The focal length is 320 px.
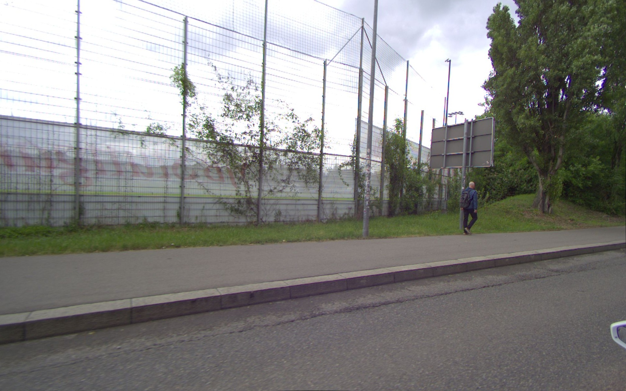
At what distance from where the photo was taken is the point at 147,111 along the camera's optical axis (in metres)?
8.91

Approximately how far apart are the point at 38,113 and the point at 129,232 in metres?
3.42

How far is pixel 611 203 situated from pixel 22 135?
32.5 m

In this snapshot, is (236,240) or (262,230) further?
(262,230)

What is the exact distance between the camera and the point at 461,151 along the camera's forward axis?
43.1 feet

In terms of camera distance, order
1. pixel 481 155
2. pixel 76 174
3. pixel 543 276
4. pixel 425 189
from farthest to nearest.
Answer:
pixel 425 189, pixel 481 155, pixel 76 174, pixel 543 276

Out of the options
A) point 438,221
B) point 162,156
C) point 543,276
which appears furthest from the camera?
point 438,221

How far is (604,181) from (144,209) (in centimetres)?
3029

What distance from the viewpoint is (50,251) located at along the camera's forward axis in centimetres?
576

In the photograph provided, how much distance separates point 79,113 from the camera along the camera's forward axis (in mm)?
8254

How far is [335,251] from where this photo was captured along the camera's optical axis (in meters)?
7.04

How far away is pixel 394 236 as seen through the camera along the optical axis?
9.62 meters

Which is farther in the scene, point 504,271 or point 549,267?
point 549,267

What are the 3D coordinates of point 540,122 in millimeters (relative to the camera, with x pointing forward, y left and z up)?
(18664, -13104, 4208)

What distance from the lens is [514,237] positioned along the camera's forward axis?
34.5 ft

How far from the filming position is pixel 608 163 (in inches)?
936

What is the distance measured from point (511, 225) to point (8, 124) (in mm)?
17601

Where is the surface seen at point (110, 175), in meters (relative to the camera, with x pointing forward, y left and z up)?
(8.61, 5.51, 0.57)

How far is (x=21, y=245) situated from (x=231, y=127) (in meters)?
6.06

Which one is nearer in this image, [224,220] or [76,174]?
[76,174]

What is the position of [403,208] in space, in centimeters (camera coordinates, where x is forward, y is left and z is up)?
(1801, -492, -59)

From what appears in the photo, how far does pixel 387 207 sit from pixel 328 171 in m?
4.96

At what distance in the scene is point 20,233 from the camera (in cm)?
738
